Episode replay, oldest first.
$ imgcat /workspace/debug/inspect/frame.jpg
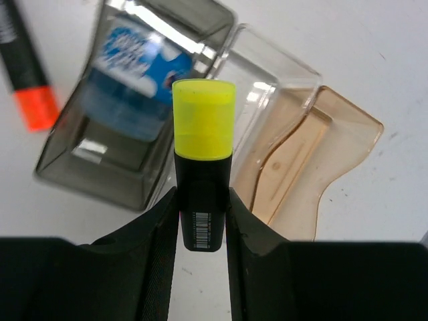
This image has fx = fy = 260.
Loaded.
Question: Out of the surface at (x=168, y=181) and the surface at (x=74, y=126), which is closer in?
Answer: The surface at (x=74, y=126).

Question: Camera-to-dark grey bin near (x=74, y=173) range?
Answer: 24.4 centimeters.

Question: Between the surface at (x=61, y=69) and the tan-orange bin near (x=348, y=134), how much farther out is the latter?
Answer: 8.7 centimeters.

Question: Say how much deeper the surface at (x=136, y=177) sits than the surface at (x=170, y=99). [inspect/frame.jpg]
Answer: 6.6 centimeters.

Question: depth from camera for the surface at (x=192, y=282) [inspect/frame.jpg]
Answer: 31.5 centimeters.

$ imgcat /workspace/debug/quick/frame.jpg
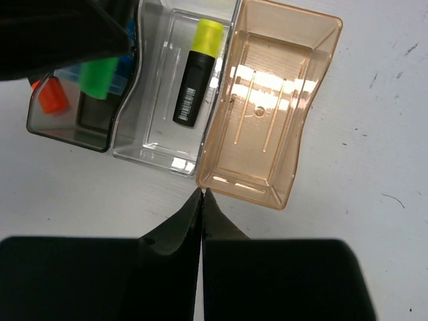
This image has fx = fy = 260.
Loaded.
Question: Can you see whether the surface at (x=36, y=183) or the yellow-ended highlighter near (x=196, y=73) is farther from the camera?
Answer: The surface at (x=36, y=183).

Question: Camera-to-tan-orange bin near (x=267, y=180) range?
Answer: 28.6 centimeters.

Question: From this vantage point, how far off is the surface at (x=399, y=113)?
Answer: 26.2 centimeters.

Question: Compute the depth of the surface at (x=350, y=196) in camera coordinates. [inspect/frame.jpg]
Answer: 33.1 centimeters.

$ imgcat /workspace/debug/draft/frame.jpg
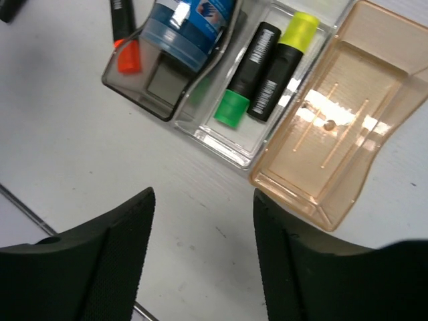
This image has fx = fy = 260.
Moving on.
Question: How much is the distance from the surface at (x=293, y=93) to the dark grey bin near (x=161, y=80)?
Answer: 14.6 centimeters.

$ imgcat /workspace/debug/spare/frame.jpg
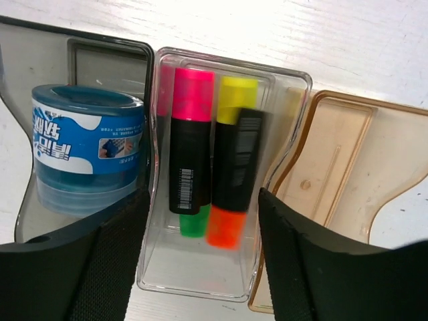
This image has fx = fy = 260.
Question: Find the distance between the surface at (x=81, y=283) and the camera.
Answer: 7.5 centimeters.

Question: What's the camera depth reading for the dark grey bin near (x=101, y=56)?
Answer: 18.6 centimeters.

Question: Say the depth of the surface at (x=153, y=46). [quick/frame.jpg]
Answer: 27.5 centimeters.

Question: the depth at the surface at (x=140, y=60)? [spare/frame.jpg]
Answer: 18.7 centimeters.

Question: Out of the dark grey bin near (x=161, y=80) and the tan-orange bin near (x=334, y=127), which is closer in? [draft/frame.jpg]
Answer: The tan-orange bin.

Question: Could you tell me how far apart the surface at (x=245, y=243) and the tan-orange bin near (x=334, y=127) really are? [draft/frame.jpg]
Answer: 15.4 centimeters.

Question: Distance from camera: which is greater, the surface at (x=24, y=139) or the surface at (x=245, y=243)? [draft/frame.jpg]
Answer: The surface at (x=24, y=139).

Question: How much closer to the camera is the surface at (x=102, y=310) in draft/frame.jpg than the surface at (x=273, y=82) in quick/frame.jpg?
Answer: 19.0 centimeters.

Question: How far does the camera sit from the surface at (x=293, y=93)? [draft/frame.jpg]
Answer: 26.4 centimeters.

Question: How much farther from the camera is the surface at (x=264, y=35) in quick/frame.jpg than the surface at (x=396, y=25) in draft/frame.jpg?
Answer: 7.4 centimeters.

